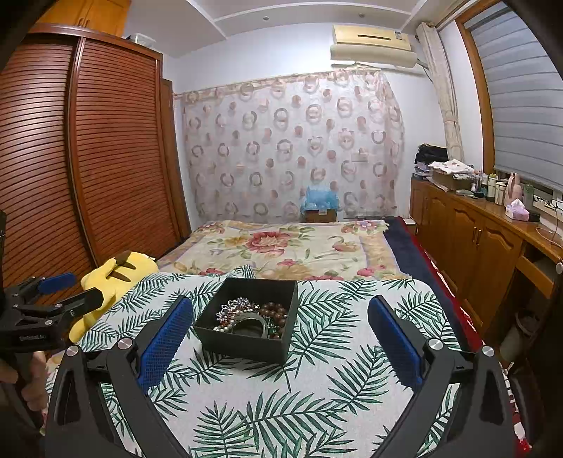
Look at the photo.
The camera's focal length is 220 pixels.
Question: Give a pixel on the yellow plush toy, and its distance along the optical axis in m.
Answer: x=112, y=273, 0.64 m

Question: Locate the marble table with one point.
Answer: no marble table in view

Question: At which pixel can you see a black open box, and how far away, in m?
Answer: x=246, y=346, 0.26 m

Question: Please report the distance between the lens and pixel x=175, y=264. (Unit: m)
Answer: roughly 1.02 m

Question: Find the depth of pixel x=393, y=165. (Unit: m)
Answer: roughly 1.88 m

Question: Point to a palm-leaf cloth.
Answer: x=334, y=380

